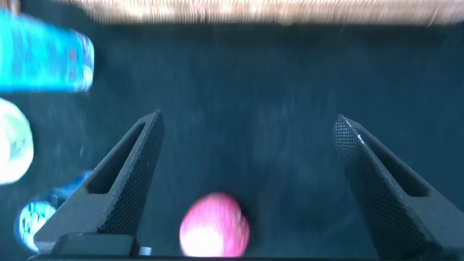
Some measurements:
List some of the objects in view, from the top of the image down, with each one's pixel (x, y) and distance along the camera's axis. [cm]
blue cylindrical object: [35, 55]; 18.2 cm
blue bottle: [40, 209]; 21.0 cm
pink ball: [215, 225]; 22.5 cm

